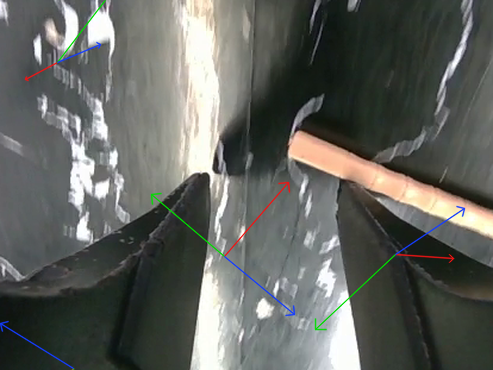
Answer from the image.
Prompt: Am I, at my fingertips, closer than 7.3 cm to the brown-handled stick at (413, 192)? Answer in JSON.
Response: {"result": true}

